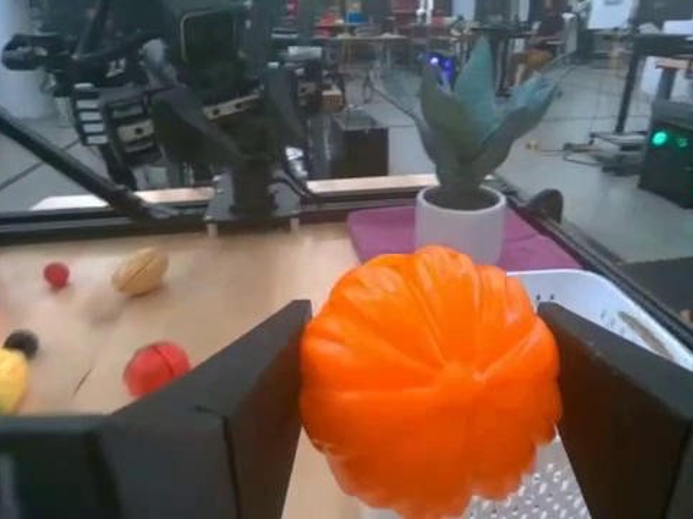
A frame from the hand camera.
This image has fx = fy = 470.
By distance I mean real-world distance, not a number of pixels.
line length the spot at pixel (233, 372) to the spot at pixel (458, 82) ... 45.9 centimeters
camera-to-spot at pixel (661, 69) distance ... 339.7 centimeters
real distance the spot at pixel (142, 159) to the spot at pixel (661, 69) ... 420.2 centimeters
3D distance between the spot at pixel (589, 130) and the spot at pixel (612, 485) ... 447.2 centimeters
the spot at pixel (612, 485) z distance from camera ... 7.5 centimeters
the spot at pixel (233, 372) or the spot at pixel (458, 82) farther away ... The spot at pixel (458, 82)
the spot at pixel (477, 355) depth from viewpoint ... 8.1 centimeters
